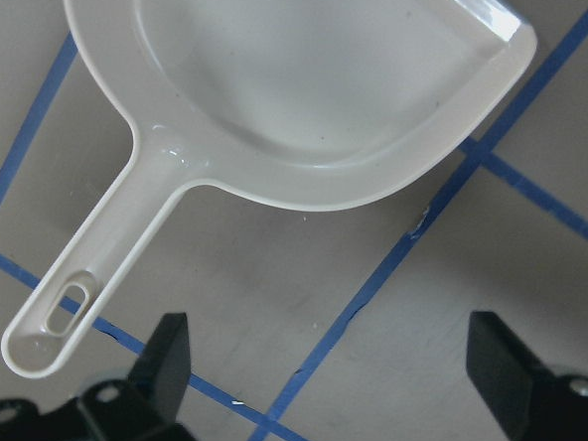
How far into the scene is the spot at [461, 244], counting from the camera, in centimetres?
29.3 centimetres
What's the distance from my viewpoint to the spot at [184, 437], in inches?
3.0 inches
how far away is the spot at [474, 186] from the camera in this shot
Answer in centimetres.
28.3 centimetres
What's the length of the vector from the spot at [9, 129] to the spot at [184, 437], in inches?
11.1 inches
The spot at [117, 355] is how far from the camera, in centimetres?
32.8 centimetres
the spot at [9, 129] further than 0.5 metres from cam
no
